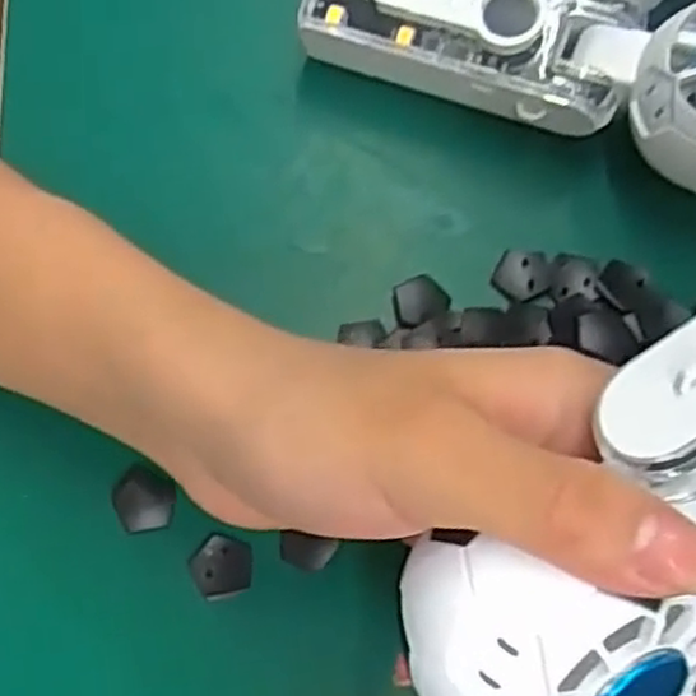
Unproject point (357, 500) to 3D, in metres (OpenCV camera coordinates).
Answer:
(0.002, 0.031, 0.190)

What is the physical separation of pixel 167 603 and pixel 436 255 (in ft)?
0.480

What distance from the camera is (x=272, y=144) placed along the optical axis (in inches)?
13.38

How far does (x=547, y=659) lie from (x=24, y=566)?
7.04 inches

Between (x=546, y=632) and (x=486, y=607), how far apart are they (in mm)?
13

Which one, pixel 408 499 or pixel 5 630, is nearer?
pixel 408 499

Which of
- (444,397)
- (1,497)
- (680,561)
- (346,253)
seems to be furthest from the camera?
(346,253)

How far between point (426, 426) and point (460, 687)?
0.170 feet

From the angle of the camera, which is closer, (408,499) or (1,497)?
(408,499)

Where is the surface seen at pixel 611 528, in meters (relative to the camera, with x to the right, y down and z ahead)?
(0.047, 0.033, 0.171)

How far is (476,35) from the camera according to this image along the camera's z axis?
30.8 cm

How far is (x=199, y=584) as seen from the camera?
0.287 metres

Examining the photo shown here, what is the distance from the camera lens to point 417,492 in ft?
0.603

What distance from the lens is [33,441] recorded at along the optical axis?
284 millimetres

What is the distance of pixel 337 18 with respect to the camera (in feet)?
1.050

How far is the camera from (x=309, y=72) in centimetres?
34.6

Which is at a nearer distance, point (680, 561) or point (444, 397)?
point (680, 561)

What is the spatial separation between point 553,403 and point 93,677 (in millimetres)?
177

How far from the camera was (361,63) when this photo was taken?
0.325 m

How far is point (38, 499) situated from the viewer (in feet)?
0.942

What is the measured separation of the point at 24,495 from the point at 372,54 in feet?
0.609

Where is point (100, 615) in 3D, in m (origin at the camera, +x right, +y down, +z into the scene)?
(-0.079, 0.085, 0.291)

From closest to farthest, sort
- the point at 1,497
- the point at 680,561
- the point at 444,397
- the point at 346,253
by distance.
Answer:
the point at 680,561, the point at 444,397, the point at 1,497, the point at 346,253
